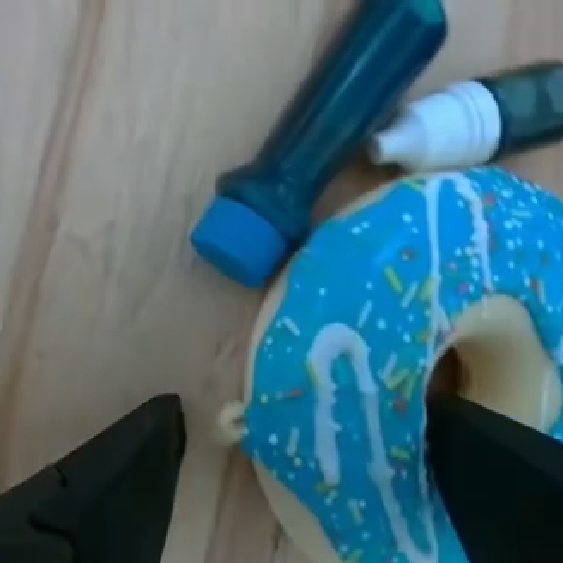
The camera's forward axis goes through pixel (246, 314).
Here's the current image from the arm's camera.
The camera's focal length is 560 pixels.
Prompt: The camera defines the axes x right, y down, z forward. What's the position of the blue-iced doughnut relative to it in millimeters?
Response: (34, -12, 87)

